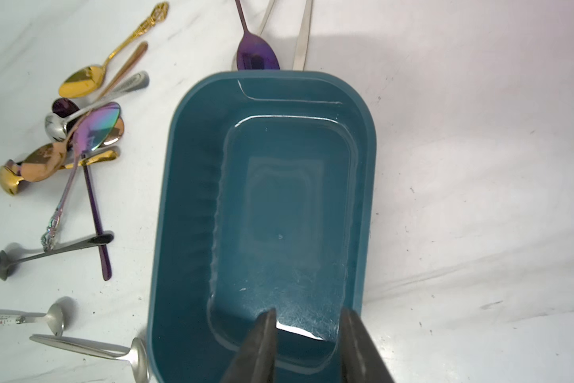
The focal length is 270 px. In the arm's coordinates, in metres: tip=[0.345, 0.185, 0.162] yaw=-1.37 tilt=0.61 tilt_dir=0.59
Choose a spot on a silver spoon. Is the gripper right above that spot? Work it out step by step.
Silver spoon: pixel (136, 356)
Going straight down, the gripper lands at: (350, 252)
Gap right in the image ≈ -0.240 m
Gap up in the image ≈ -0.121 m
Image right, in the arm's axes = (cos(yaw), sin(yaw)) = (cos(-1.37), sin(-1.37)) = (0.199, -0.980)
Image up, in the arm's axes = (-sin(yaw), cos(yaw)) = (0.980, 0.199)
Move = gap right · image right + gap up · image up = -0.240 · (0.199, -0.980) + (-0.121) · (0.980, 0.199) = (-0.166, 0.211) m
New position = tip + move = (0.345, 0.185) + (-0.166, 0.211) = (0.179, 0.396) m
Length of the move = √((-0.166)² + 0.211²) = 0.268 m
Lined up (within 0.02 m)? 0.268 ≥ 0.02, so no
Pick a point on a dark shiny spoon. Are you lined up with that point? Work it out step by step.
Dark shiny spoon: pixel (255, 56)
Going straight down, the gripper lands at: (350, 252)
Gap right in the image ≈ -0.085 m
Gap up in the image ≈ 0.167 m
Image right, in the arm's axes = (cos(yaw), sin(yaw)) = (cos(-1.37), sin(-1.37)) = (0.199, -0.980)
Image up, in the arm's axes = (-sin(yaw), cos(yaw)) = (0.980, 0.199)
Move = gap right · image right + gap up · image up = -0.085 · (0.199, -0.980) + 0.167 · (0.980, 0.199) = (0.147, 0.117) m
New position = tip + move = (0.345, 0.185) + (0.147, 0.117) = (0.492, 0.302) m
Length of the move = √(0.147² + 0.117²) = 0.188 m
Lined up (within 0.02 m)? 0.188 ≥ 0.02, so no
